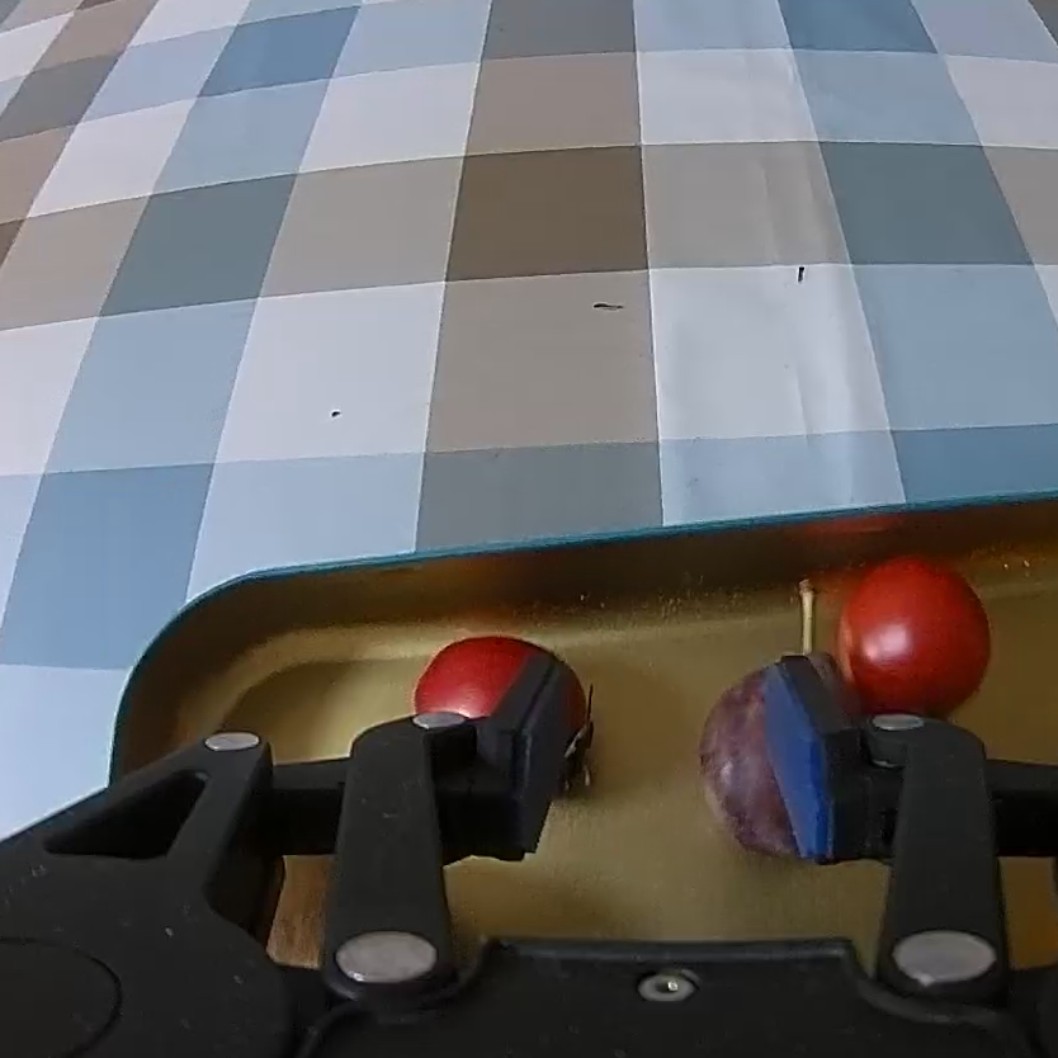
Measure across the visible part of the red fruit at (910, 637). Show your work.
Actual span ≈ 3.5 cm
Edge pixels: (835, 637), (991, 637)
Span in the image = 991 - 835 = 156 px
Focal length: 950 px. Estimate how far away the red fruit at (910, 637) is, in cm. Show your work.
Distance = focal length · actual span / span in the image = 950 · 3.5 / 156 = 21.3 cm
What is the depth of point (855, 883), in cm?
19.1
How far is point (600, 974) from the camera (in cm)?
5.9
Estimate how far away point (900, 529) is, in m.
0.21
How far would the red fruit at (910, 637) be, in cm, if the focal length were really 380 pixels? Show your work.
Distance = focal length · actual span / span in the image = 380 · 3.5 / 156 = 8.5 cm
